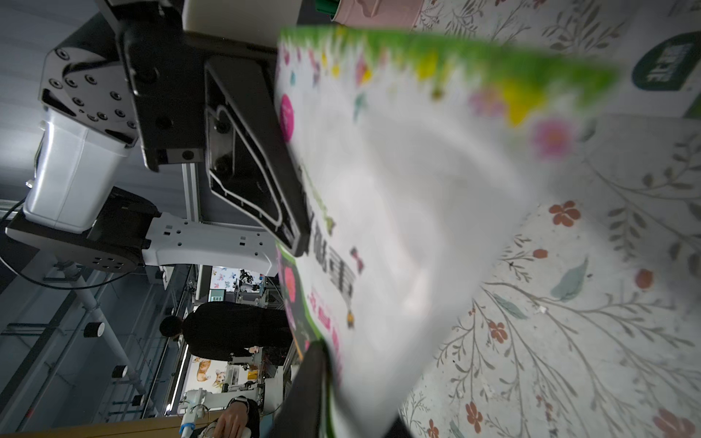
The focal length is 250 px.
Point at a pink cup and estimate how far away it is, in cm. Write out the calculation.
Location: (400, 15)
Edge pixels: (335, 14), (418, 14)
Span in pixels = 418 - 335 = 83 px
Actual span ≈ 11.9 cm
Distance from the camera = focal length · actual span / span in pixels = 250 · 11.9 / 83 = 35.8 cm
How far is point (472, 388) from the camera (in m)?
0.21
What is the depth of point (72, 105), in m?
0.17
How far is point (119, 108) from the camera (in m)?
0.18
